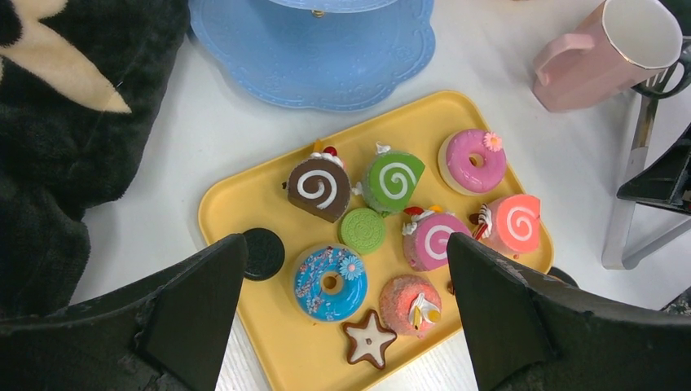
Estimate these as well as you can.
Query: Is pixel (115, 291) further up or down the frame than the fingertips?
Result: down
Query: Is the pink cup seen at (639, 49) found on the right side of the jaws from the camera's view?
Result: yes
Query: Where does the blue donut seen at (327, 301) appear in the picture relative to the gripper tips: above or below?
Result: below
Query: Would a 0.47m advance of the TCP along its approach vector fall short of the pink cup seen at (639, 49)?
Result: no
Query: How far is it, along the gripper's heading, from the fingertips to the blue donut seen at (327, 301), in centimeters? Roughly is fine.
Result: ~4cm
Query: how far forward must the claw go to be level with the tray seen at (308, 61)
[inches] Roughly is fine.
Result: ~10in
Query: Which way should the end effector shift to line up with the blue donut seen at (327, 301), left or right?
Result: left
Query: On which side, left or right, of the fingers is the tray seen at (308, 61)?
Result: left
